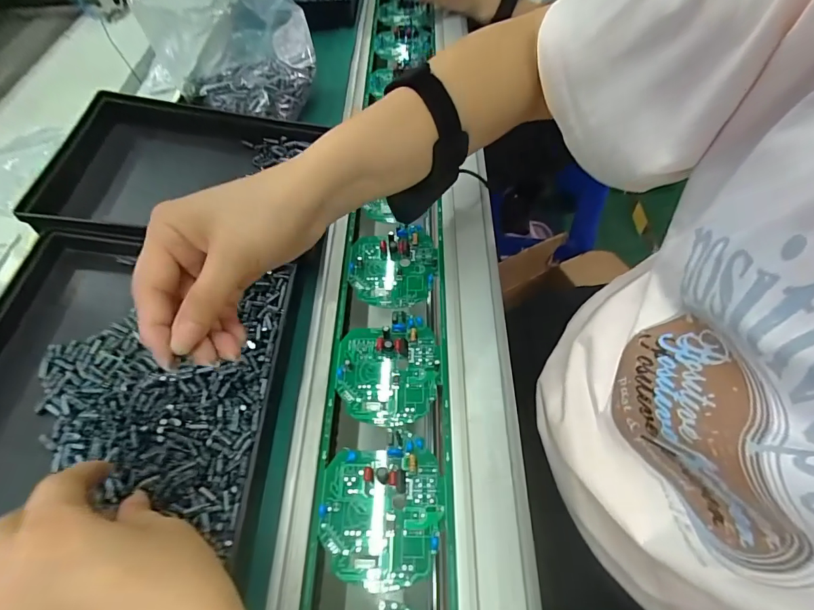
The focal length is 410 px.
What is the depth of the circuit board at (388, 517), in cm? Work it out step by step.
Opposite edges: (381, 450), (381, 593)
Actual span ≈ 9.6 cm
Span in the image = 593 - 450 = 143 px
Depth = focal length · actual span / span in the image = 410 · 9.6 / 143 = 27.5 cm
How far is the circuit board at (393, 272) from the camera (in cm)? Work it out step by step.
Opposite edges: (347, 267), (437, 267)
Actual span ≈ 8.5 cm
Span in the image = 437 - 347 = 90 px
Depth = focal length · actual span / span in the image = 410 · 8.5 / 90 = 38.7 cm
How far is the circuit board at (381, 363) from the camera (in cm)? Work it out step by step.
Opposite edges: (395, 312), (395, 428)
Actual span ≈ 9.4 cm
Span in the image = 428 - 312 = 116 px
Depth = focal length · actual span / span in the image = 410 · 9.4 / 116 = 33.2 cm
